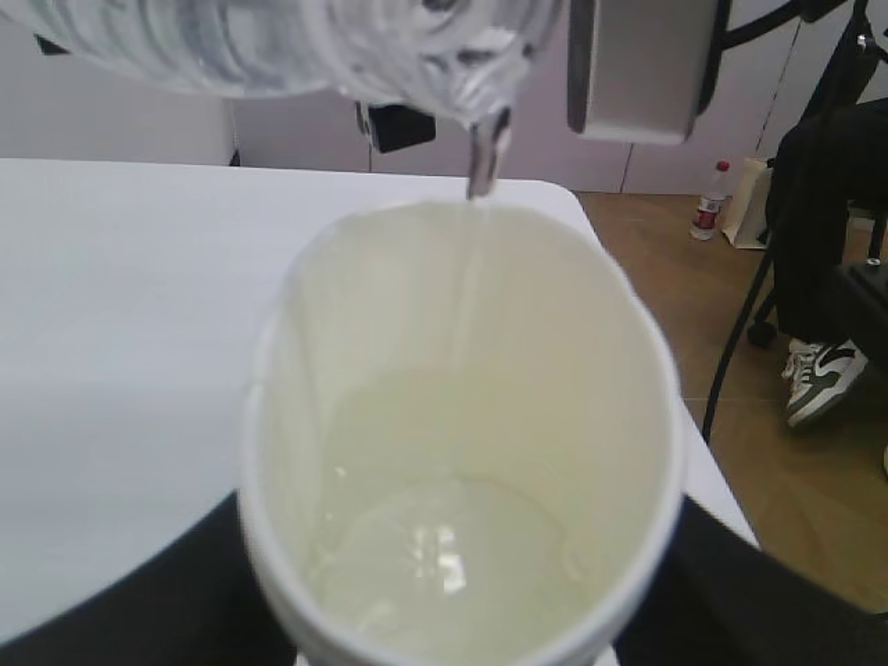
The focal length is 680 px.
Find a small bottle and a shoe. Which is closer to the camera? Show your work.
Small bottle: at (711, 204), depth ≈ 217.4 cm
Shoe: at (822, 371), depth ≈ 145.1 cm
Comparison: 145.1 < 217.4
Answer: shoe
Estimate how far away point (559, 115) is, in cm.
217.3
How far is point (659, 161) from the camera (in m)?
2.305
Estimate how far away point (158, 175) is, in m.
0.479
